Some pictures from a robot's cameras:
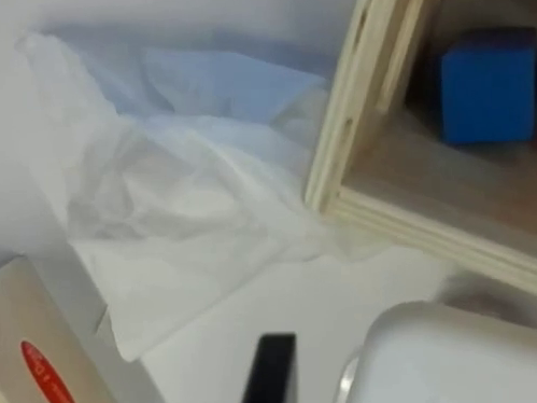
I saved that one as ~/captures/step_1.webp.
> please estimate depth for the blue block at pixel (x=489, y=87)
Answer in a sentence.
The blue block at pixel (x=489, y=87) has a depth from the camera of 259 mm.
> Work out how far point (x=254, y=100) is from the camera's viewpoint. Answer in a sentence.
From the lens, point (x=254, y=100) is about 317 mm away.
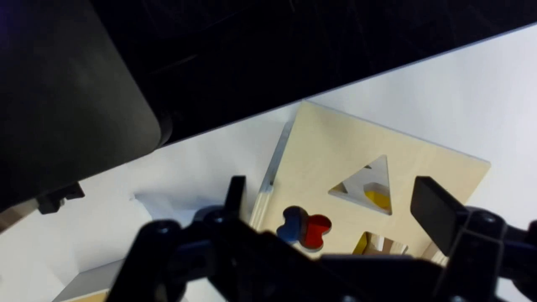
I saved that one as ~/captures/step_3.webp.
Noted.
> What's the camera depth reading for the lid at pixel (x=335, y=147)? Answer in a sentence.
Measured from the camera, the lid at pixel (x=335, y=147) is 208 mm away.
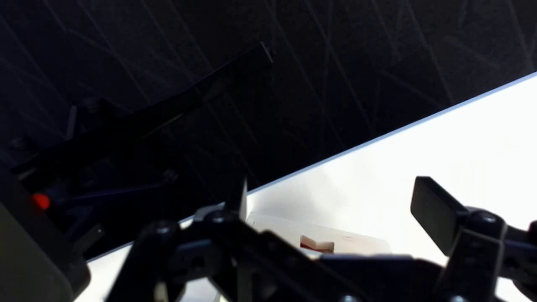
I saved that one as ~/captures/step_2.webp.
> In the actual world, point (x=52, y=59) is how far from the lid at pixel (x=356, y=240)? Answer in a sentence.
The distance of point (x=52, y=59) from the lid at pixel (x=356, y=240) is about 1264 mm.
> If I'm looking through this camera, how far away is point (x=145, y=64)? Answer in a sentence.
From where the picture was taken, point (x=145, y=64) is about 1058 mm away.
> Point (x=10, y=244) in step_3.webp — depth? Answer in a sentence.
The image puts point (x=10, y=244) in step_3.webp at a depth of 521 mm.
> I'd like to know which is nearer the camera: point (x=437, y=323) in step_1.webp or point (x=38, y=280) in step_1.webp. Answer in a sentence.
In the depth comparison of point (x=437, y=323) in step_1.webp and point (x=38, y=280) in step_1.webp, the closer one is point (x=437, y=323) in step_1.webp.
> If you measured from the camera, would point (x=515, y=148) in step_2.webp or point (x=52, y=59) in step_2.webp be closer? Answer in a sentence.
Of point (x=515, y=148) in step_2.webp and point (x=52, y=59) in step_2.webp, nearest the camera position is point (x=515, y=148) in step_2.webp.
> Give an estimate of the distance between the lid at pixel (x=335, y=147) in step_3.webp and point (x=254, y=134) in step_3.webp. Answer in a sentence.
The 3D distance between the lid at pixel (x=335, y=147) in step_3.webp and point (x=254, y=134) in step_3.webp comes to 162 mm.
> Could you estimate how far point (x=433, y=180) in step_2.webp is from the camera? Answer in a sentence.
In camera coordinates, point (x=433, y=180) in step_2.webp has a depth of 147 mm.
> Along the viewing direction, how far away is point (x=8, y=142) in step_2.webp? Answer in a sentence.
The distance between the lens and point (x=8, y=142) in step_2.webp is 1253 mm.
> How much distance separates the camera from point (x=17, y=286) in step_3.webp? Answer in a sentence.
The depth of point (x=17, y=286) in step_3.webp is 571 mm.
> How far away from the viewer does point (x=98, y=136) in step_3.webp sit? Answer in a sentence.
From the lens, point (x=98, y=136) in step_3.webp is about 210 mm away.
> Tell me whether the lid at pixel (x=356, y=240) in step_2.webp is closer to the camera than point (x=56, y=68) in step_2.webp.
Yes.
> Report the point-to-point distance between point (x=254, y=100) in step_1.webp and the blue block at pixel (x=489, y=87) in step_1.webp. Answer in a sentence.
The vector from point (x=254, y=100) in step_1.webp to the blue block at pixel (x=489, y=87) in step_1.webp has a length of 97 mm.
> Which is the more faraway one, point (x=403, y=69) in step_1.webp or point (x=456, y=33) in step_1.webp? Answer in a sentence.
Out of point (x=403, y=69) in step_1.webp and point (x=456, y=33) in step_1.webp, the one further from the camera is point (x=456, y=33) in step_1.webp.
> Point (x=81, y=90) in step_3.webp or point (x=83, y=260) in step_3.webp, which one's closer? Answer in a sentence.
Of point (x=83, y=260) in step_3.webp and point (x=81, y=90) in step_3.webp, the camera is closer to point (x=81, y=90) in step_3.webp.
